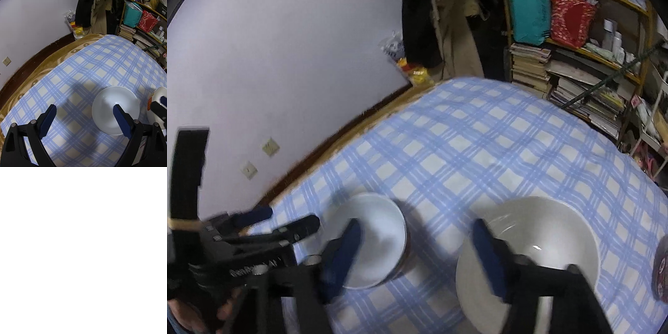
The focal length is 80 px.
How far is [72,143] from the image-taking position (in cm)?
15.7

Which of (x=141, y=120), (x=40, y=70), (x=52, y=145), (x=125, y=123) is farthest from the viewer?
(x=40, y=70)

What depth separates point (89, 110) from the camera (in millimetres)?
200

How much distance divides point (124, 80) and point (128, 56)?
0.444 ft

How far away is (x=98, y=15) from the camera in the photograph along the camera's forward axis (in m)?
0.658

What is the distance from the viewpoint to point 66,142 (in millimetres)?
157

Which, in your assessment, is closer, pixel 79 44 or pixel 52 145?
pixel 52 145

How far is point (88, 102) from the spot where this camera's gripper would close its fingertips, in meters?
0.081

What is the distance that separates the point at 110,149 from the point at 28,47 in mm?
1065

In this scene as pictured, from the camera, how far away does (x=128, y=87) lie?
224 mm

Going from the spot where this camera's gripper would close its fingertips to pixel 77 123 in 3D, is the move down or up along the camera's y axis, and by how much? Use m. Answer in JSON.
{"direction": "down", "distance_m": 0.067}

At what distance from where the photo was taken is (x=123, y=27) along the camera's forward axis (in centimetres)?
67.0

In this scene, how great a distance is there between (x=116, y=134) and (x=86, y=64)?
23.4 centimetres

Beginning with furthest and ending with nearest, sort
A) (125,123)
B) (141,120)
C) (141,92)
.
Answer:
(141,92) → (141,120) → (125,123)

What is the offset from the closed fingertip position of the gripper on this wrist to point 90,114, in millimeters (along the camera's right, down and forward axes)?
(15, 45, 65)

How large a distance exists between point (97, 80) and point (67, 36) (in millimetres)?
1058

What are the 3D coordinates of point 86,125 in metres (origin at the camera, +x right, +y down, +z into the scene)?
(0.007, 0.107, 0.181)

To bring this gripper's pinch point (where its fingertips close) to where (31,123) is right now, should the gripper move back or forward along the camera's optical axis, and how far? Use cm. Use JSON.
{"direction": "back", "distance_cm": 7.0}

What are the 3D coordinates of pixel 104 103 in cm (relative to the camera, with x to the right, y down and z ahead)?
(5.0, 4.8, 18.0)

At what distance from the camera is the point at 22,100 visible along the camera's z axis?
0.688 feet

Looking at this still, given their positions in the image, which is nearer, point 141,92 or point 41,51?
point 141,92

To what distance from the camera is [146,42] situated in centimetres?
63.6

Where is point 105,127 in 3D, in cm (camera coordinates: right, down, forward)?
(4.6, 9.4, 14.5)

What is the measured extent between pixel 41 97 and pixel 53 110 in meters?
0.151

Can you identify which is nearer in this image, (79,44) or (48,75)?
(48,75)

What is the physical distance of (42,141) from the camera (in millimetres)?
153

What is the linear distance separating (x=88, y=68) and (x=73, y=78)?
2.30 inches
